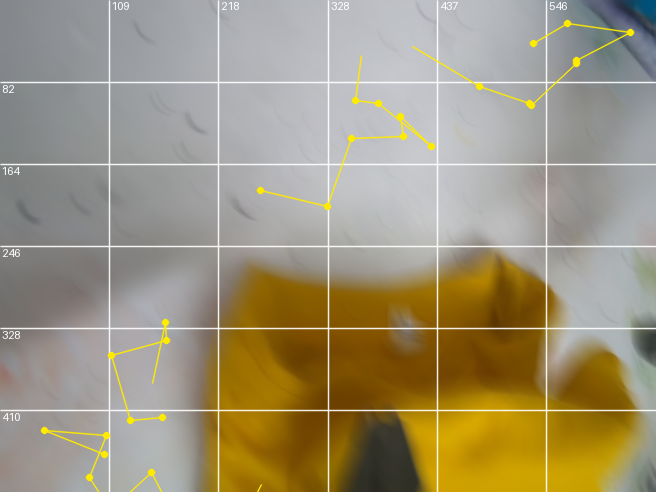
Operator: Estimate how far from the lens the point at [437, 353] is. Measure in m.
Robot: 0.195m
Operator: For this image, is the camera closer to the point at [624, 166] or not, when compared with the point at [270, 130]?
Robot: no
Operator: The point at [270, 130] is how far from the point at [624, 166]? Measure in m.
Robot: 0.319m
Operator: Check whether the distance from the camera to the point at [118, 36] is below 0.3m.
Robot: yes
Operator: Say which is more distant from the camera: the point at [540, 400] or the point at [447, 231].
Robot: the point at [447, 231]
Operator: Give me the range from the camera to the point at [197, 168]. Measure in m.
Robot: 0.139m
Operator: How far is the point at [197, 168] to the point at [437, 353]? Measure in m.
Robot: 0.140m
